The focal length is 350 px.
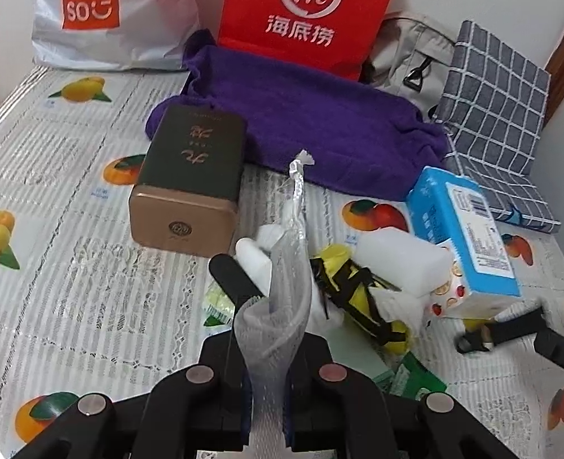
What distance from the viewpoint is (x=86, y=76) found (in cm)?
38.8

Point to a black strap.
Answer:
(494, 332)

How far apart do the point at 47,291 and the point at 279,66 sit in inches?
16.56

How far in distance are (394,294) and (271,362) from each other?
19.5cm

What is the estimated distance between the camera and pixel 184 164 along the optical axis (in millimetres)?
253

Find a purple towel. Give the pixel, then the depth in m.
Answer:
(313,119), 0.449 m

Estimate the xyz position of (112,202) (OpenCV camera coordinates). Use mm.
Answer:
(-153, -23, 287)

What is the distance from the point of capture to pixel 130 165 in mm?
318

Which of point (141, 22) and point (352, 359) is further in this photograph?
point (141, 22)

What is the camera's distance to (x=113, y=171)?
30.9 centimetres

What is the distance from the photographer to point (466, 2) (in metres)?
0.49

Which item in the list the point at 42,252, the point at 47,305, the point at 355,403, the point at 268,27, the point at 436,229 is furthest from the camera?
the point at 268,27

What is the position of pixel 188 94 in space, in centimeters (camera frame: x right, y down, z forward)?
(-10.8, -15.7, 37.0)

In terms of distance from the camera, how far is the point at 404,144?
47.8 cm

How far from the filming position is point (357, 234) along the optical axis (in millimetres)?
350

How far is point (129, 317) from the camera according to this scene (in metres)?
0.23

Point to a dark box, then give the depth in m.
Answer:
[192,176], 0.248 m

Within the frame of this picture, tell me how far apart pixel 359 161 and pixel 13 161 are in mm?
373

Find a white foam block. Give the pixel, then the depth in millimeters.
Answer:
(404,258), 281 millimeters

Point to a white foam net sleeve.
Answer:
[277,323]

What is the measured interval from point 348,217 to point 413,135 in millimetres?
208

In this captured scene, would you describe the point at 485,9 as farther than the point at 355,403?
Yes

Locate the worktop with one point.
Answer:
[31,278]
